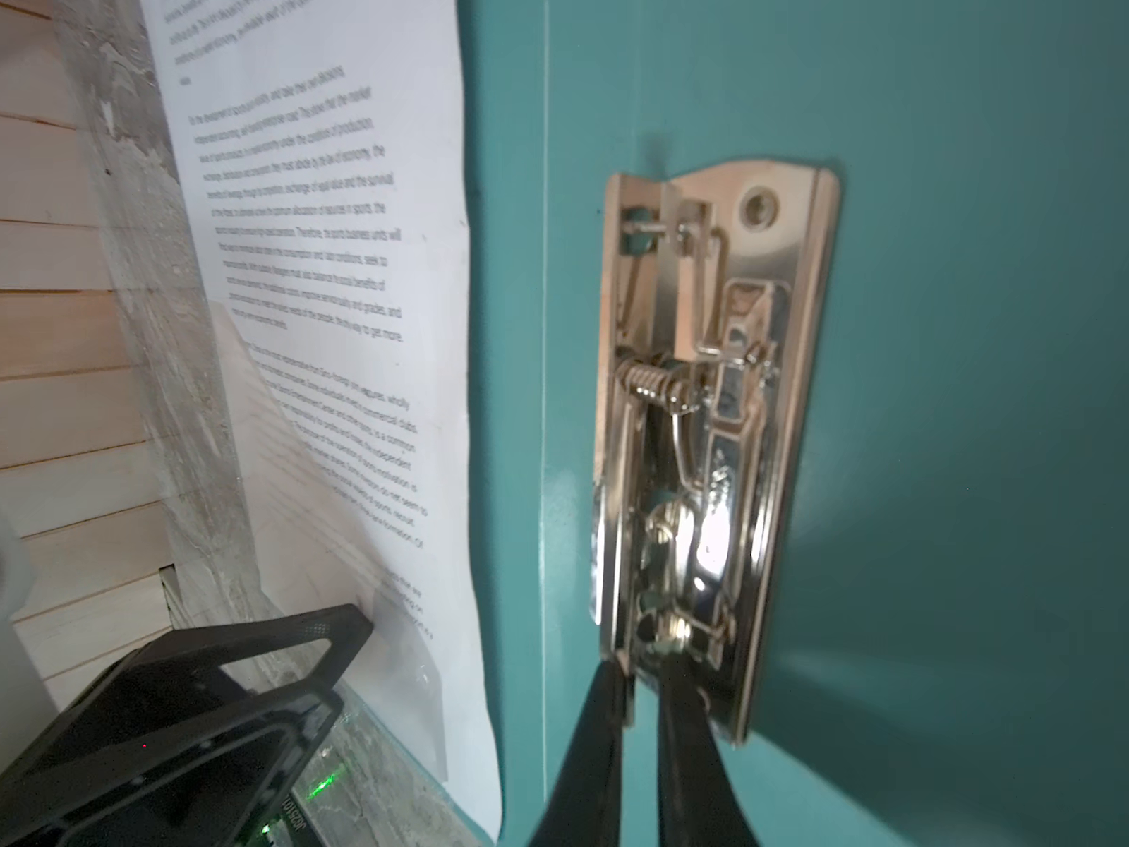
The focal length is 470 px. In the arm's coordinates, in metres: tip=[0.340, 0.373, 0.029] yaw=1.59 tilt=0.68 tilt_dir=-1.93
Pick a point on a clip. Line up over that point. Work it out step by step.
Clip: at (710, 440)
Where the gripper would land: (650, 657)
Gap right in the image ≈ 0.014 m
Gap up in the image ≈ 0.050 m
Image right, in the arm's axes = (cos(yaw), sin(yaw)) = (cos(1.59), sin(1.59)) = (-0.019, 1.000)
Image up, in the arm's axes = (-sin(yaw), cos(yaw)) = (-1.000, -0.019)
Move = gap right * image right + gap up * image up = 0.014 * (-0.019, 1.000) + 0.050 * (-1.000, -0.019) = (-0.050, 0.013) m
Goal = tip + move = (0.340, 0.373) + (-0.050, 0.013) = (0.290, 0.386) m
Distance to move = sqrt((-0.050)^2 + 0.013^2) = 0.052 m
Lined up before the move (within 0.02 m)? 0.052 >= 0.02, so no
